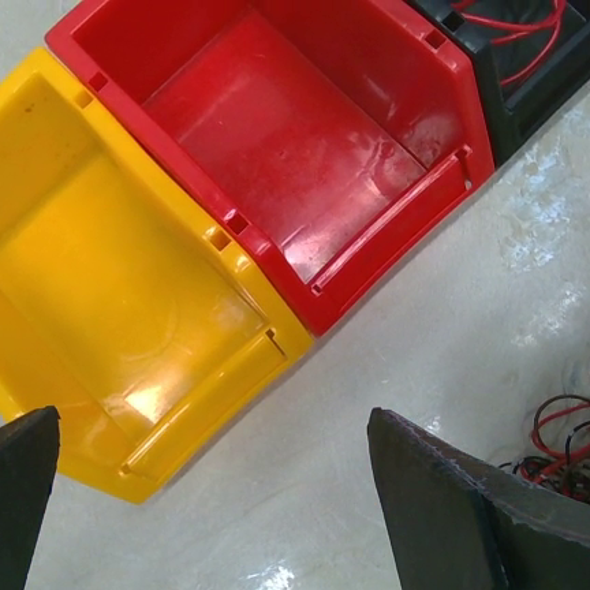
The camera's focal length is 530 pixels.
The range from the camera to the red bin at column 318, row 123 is 296 millimeters.
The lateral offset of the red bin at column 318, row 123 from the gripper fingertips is 53 millimeters right.
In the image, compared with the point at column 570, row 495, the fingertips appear higher.
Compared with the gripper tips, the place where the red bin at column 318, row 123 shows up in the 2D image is higher.
